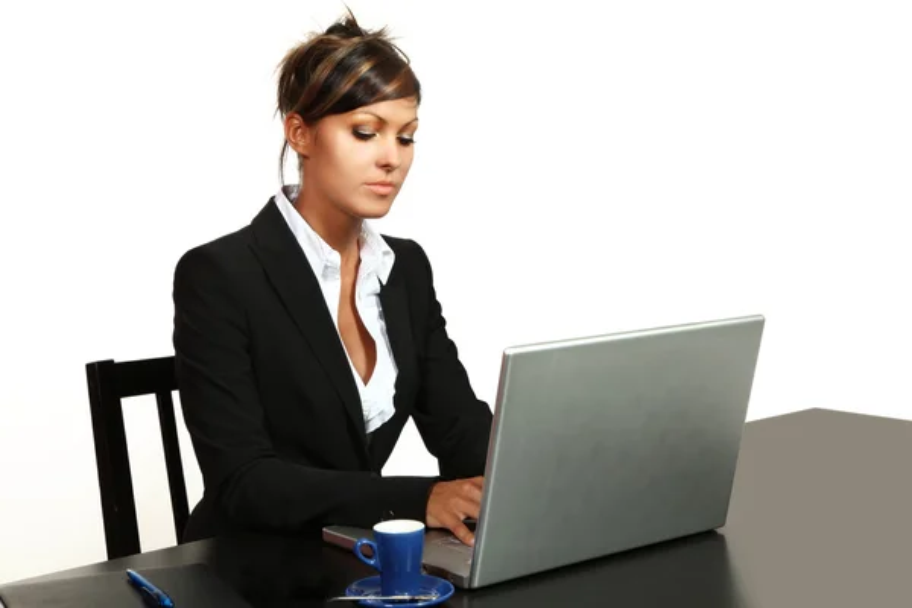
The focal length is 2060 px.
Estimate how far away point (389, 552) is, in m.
2.070
